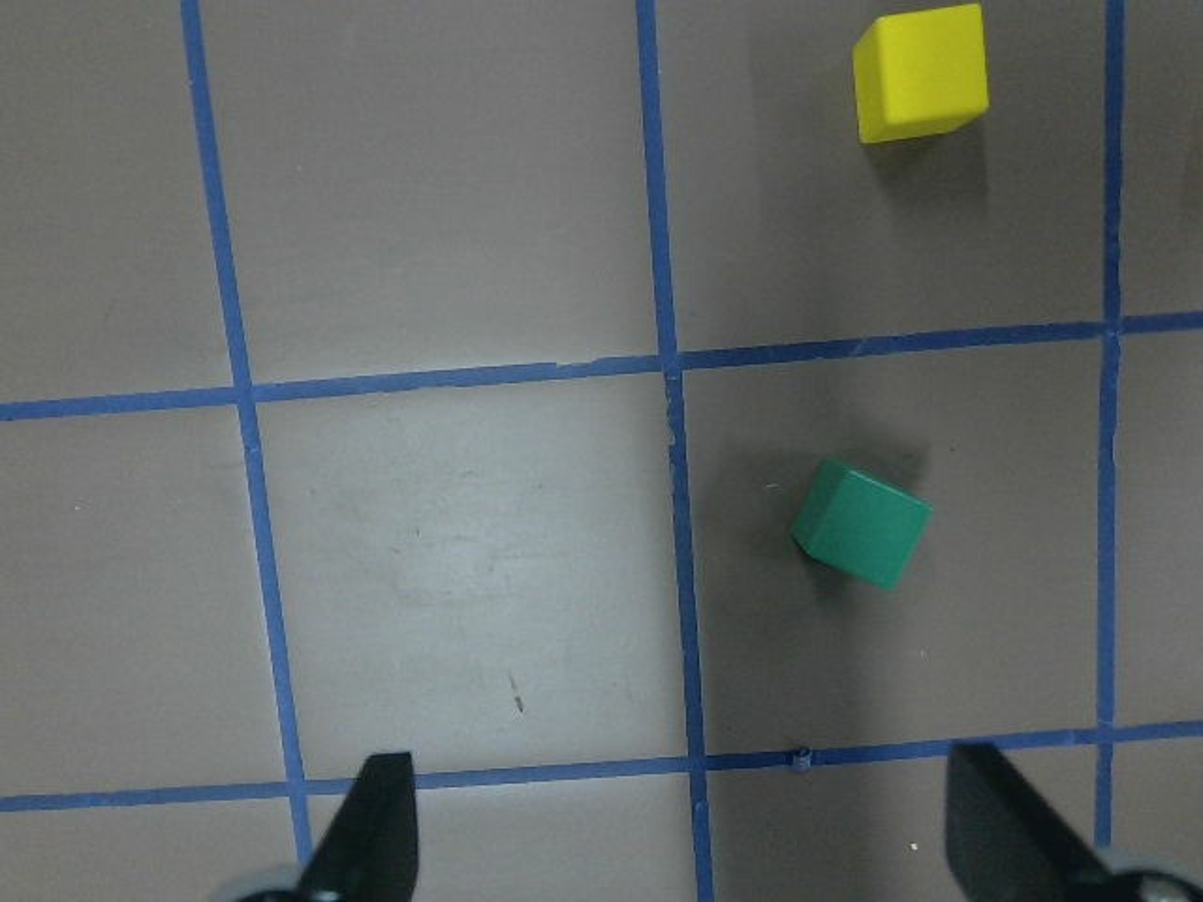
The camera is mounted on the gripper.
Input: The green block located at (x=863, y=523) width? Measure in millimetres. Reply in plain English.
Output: Just about 63 millimetres.
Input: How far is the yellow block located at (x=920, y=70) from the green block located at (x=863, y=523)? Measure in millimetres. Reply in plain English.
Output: 221 millimetres
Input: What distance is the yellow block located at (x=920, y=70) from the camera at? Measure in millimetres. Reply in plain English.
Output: That's 413 millimetres.
